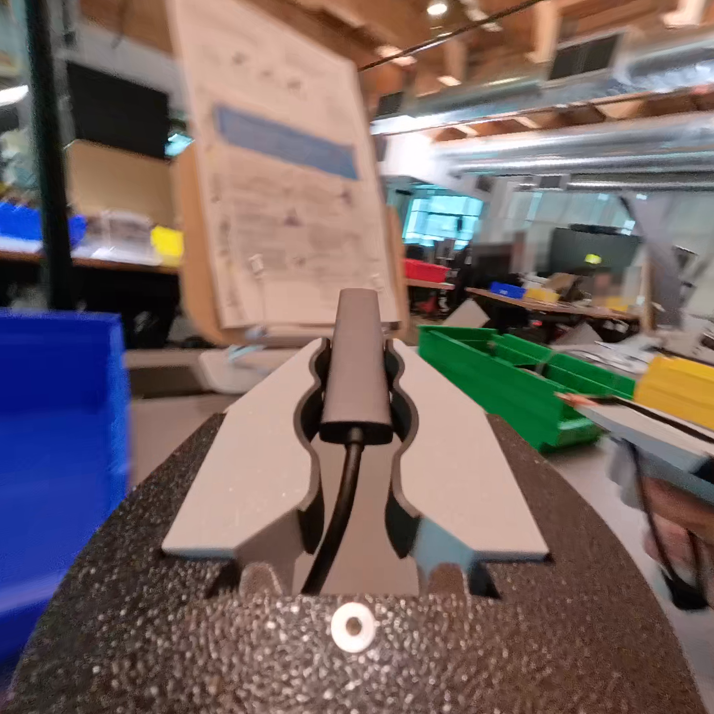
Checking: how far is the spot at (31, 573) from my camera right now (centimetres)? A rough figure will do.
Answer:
Maybe 21 centimetres.
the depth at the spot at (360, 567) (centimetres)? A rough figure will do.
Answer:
Approximately 26 centimetres.
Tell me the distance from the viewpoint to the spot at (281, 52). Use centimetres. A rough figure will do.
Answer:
About 54 centimetres.
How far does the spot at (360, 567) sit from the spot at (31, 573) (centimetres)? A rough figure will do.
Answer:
About 21 centimetres.
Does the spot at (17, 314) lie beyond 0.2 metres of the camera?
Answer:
Yes
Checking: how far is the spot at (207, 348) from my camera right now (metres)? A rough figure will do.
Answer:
It's roughly 2.53 metres from the lens.
